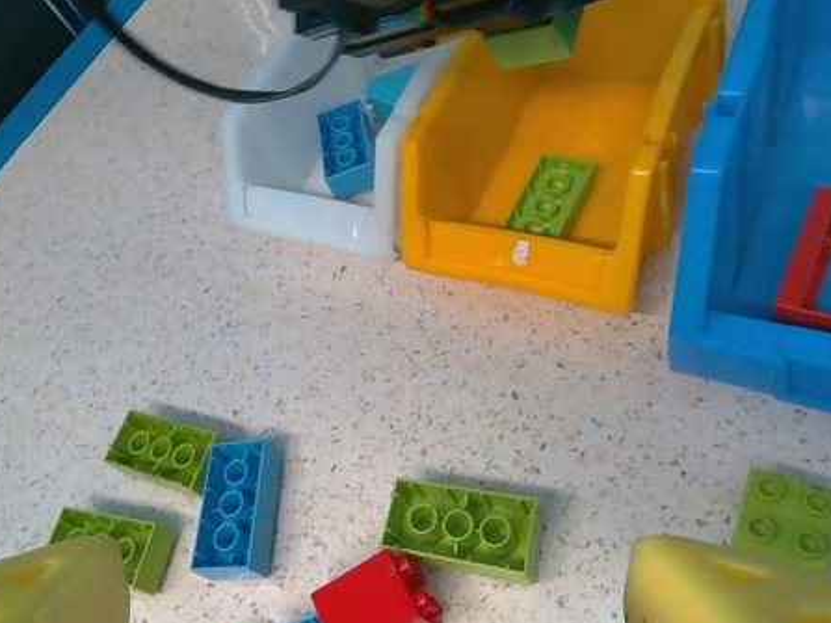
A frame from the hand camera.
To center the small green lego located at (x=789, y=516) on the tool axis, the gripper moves 15.5 cm right and 11.5 cm down.
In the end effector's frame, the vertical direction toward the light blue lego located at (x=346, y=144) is down.
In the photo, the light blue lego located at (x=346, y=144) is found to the left of the gripper.
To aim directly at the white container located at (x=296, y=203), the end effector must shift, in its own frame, down.
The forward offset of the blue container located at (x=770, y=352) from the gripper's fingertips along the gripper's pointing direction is 16.0 cm.
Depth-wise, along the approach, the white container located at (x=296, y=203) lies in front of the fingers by 33.0 cm.
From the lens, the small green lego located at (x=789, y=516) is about 26.5 cm away.
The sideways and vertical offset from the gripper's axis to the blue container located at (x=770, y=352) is 14.5 cm right and 6.0 cm down.
